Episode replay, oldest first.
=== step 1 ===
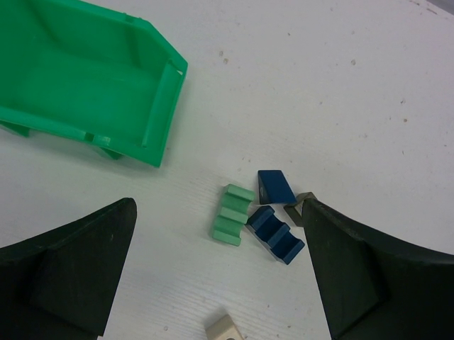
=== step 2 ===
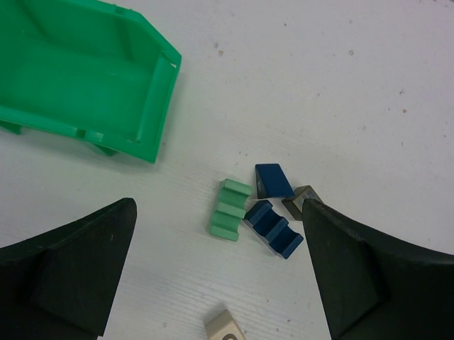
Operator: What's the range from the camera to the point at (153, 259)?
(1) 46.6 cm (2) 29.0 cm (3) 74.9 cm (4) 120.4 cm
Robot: 2
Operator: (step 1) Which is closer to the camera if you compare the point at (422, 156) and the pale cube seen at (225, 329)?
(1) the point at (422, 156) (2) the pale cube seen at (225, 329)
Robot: 2
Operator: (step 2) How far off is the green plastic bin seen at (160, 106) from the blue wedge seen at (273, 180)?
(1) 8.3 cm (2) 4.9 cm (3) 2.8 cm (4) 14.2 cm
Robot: 4
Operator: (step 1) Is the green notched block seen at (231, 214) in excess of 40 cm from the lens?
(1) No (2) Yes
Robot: 1
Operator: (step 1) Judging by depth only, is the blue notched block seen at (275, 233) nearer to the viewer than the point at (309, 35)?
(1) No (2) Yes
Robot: 2
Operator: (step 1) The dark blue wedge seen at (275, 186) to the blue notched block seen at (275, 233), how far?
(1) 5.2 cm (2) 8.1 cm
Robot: 1
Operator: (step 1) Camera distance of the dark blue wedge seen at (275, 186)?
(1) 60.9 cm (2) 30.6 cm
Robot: 2
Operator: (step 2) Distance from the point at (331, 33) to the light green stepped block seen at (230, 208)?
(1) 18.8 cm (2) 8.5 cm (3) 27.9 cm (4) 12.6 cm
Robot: 3
